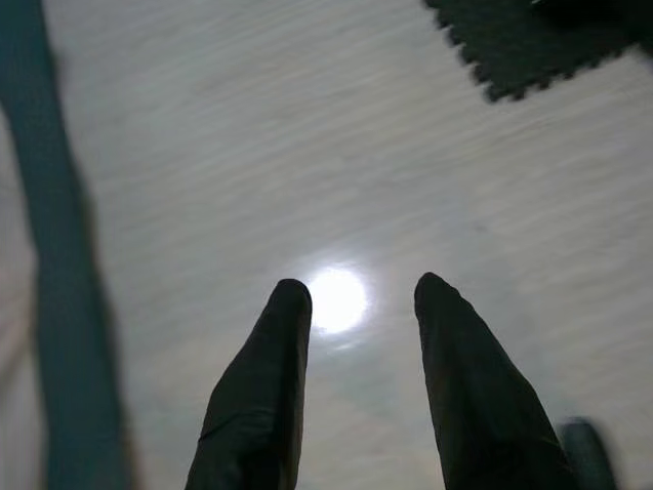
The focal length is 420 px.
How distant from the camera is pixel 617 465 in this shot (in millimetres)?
585

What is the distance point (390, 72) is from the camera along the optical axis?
82.4cm

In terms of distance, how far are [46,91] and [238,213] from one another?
1.438 ft

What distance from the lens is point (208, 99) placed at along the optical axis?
0.84m

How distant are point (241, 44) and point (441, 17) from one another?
16.17 inches

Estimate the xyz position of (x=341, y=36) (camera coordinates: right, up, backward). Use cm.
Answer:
(3.1, 43.0, -85.6)

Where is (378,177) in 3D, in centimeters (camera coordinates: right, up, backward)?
(9.7, 12.5, -77.6)

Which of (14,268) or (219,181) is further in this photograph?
(219,181)

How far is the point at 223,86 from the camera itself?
2.765ft

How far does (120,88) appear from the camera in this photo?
0.86 m

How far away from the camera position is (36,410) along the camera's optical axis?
0.44 metres

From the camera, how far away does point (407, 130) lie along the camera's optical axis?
2.599 ft

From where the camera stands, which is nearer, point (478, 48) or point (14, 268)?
point (14, 268)

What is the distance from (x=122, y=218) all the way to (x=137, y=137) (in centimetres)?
16.7

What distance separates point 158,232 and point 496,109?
68.4 centimetres

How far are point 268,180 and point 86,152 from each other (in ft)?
1.23

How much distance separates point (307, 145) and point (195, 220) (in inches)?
10.09

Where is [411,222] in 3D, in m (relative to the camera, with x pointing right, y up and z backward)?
(0.152, 0.039, -0.745)

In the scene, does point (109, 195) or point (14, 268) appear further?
point (109, 195)

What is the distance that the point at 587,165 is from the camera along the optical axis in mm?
781

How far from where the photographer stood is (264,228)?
77.7 cm
